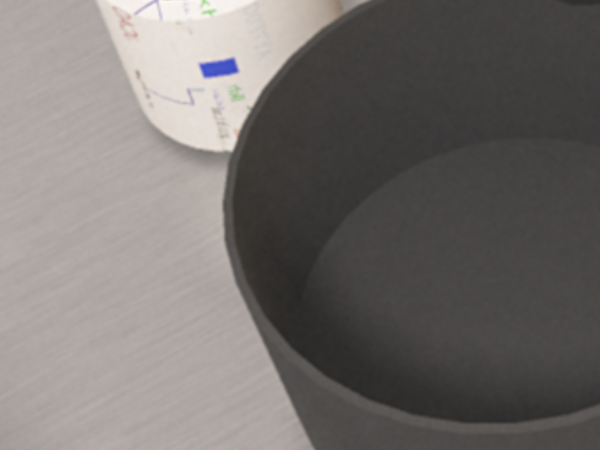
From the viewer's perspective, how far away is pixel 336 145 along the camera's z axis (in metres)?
0.593

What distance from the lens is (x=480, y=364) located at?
58.1 cm

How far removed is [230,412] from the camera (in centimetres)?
59.3

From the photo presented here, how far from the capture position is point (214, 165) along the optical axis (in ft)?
2.139

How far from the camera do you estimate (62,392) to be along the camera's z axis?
60.9 centimetres

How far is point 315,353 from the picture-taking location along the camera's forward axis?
595 mm

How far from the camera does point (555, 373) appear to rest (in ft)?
1.882
